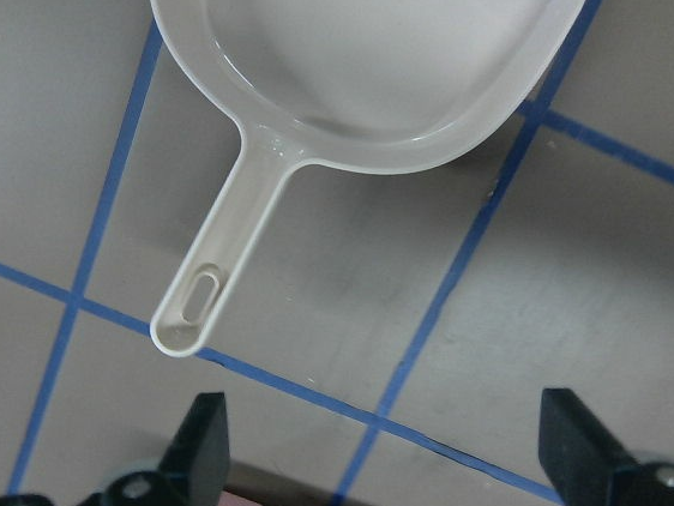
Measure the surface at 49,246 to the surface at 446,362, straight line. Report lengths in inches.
11.3
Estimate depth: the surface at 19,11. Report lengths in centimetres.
34.8
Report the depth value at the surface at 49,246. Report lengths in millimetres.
386
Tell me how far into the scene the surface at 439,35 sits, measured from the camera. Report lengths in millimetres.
337
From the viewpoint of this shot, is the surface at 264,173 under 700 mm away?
yes
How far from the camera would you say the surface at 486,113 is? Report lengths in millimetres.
329
